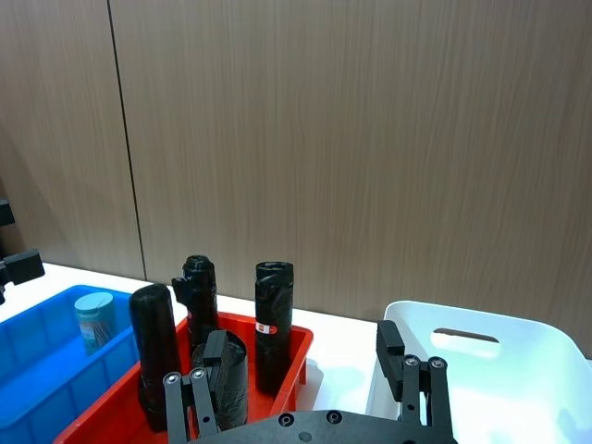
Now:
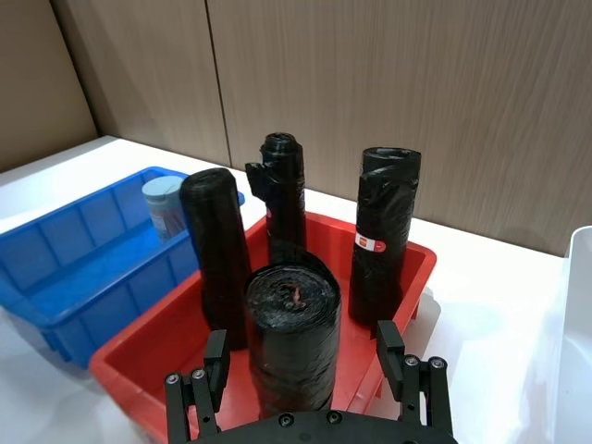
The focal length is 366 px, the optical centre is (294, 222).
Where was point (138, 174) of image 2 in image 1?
[64, 292]
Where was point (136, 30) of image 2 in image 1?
[60, 169]
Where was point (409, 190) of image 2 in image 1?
[287, 289]
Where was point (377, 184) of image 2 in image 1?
[267, 287]
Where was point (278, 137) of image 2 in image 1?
[196, 258]
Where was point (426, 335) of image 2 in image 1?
[314, 394]
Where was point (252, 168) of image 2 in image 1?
[177, 282]
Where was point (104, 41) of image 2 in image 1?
[24, 175]
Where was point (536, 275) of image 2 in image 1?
hidden
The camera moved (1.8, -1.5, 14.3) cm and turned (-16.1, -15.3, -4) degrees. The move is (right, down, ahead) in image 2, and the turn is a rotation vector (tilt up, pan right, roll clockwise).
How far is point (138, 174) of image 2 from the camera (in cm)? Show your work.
Same point in image 1: (64, 292)
Lens distortion: small
Corrected for the turn = (64, 292) rotated by (16.1, 15.3, 4) degrees = (184, 175)
Disparity in x = 184 - 138 = 46 px
Pixels from centre = 184 - 294 = -110 px
Depth = (focal length × move right - pixels from centre × move ahead) / disparity = (366 × 1.8 - (-110) × 14.3) / 46 = (658.8 - (-1573)) / 46 = 2231.8 / 46 = 48.5 cm
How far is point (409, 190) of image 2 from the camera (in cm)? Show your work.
Same point in image 1: (287, 289)
Lens distortion: small
Corrected for the turn = (287, 289) rotated by (16.1, 15.3, 4) degrees = (386, 188)
Disparity in x = 386 - 409 = -23 px
Pixels from centre = 386 - 294 = 92 px
Depth = (focal length × move right - pixels from centre × move ahead) / disparity = (366 × 1.8 - 92 × 14.3) / (-23) = (658.8 - 1315.6) / (-23) = -656.8 / (-23) = 28.6 cm
